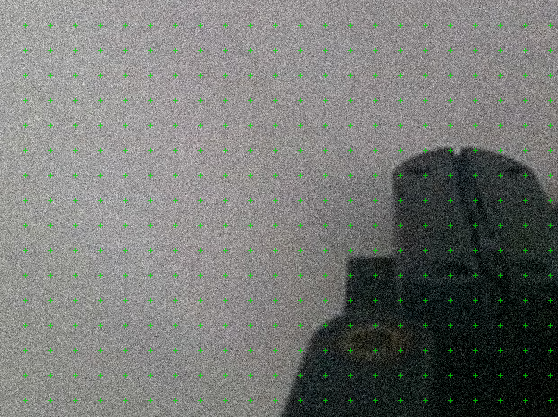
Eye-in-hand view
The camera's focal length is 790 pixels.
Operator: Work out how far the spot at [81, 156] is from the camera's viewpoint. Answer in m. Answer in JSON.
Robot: {"value_m": 0.118}
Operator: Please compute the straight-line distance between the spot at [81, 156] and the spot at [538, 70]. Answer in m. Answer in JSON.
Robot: {"value_m": 0.068}
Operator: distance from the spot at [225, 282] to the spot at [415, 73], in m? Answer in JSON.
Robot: {"value_m": 0.041}
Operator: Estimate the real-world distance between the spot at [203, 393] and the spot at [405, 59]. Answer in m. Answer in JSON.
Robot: {"value_m": 0.056}
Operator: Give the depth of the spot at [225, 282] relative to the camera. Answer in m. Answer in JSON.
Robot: {"value_m": 0.115}
